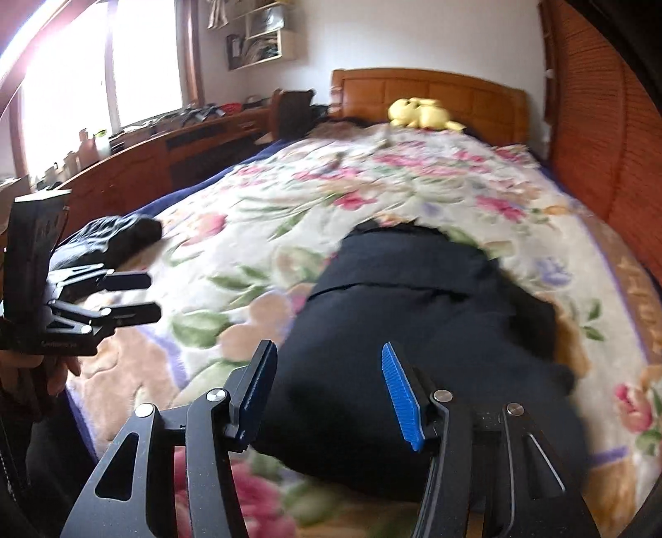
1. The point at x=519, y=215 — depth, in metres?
roughly 0.525 metres
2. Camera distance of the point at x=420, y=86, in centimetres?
roughly 130.8 centimetres
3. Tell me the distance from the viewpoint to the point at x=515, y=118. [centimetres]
roughly 112.8 centimetres
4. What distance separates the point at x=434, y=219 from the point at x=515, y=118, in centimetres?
roughly 154.2 centimetres
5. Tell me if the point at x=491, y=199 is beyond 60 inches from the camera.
nope
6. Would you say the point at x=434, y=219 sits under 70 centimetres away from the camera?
yep
